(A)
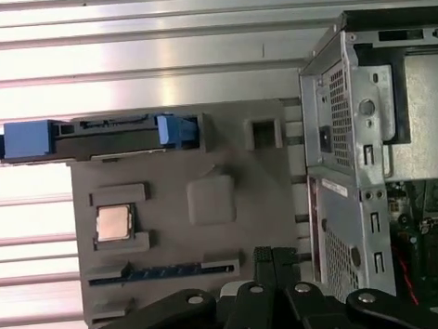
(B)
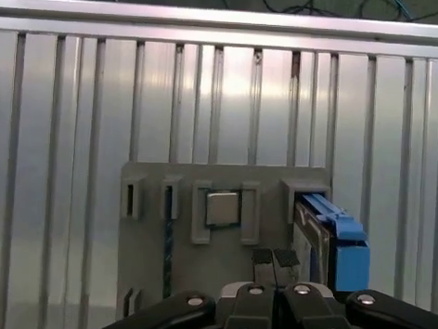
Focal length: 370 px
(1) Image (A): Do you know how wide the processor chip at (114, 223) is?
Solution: 3.4 cm
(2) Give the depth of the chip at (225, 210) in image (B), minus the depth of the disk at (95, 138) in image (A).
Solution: 13.5 cm
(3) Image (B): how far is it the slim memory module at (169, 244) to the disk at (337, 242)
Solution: 18.9 cm
